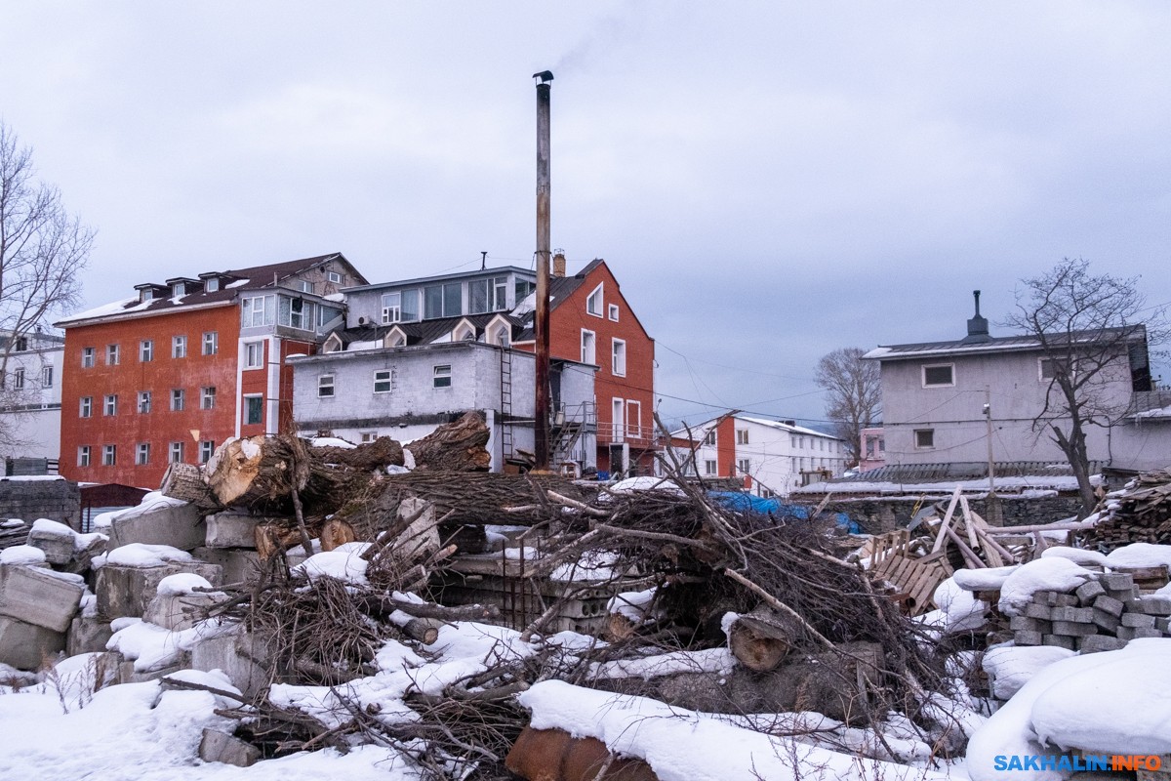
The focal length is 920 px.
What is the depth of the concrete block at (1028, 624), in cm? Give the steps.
Opposite edges: (1009, 623), (1051, 626)
Real size ~ 33.8 cm
Size in pixels = sqrt((1051 - 1009)**2 + (626 - 623)**2) = 42 px
Depth = focal length * real size / size in pixels = 920 * 33.8 / 42 = 740.4 cm
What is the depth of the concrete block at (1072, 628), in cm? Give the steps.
Opposite edges: (1052, 627), (1097, 631)
Real size ~ 35.9 cm
Size in pixels = sqrt((1097 - 1052)**2 + (631 - 627)**2) = 45 px
Depth = focal length * real size / size in pixels = 920 * 35.9 / 45 = 734.0 cm
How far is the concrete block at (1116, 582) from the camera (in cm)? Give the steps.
Opposite edges: (1098, 581), (1132, 579)
Real size ~ 26.5 cm
Size in pixels = sqrt((1132 - 1098)**2 + (581 - 579)**2) = 34 px
Depth = focal length * real size / size in pixels = 920 * 26.5 / 34 = 717.1 cm
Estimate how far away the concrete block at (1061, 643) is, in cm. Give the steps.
Opposite edges: (1042, 637), (1075, 645)
Real size ~ 26.9 cm
Size in pixels = sqrt((1075 - 1042)**2 + (645 - 637)**2) = 34 px
Depth = focal length * real size / size in pixels = 920 * 26.9 / 34 = 727.9 cm
